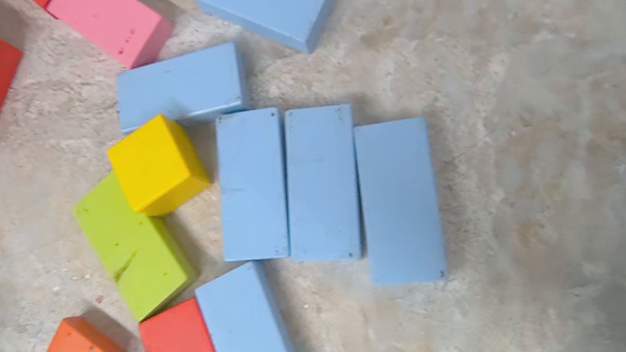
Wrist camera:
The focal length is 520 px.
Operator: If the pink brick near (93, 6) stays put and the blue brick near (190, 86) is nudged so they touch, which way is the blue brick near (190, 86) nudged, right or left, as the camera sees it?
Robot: left
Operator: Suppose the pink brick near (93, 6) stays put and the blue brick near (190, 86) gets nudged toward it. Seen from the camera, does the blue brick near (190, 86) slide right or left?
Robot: left
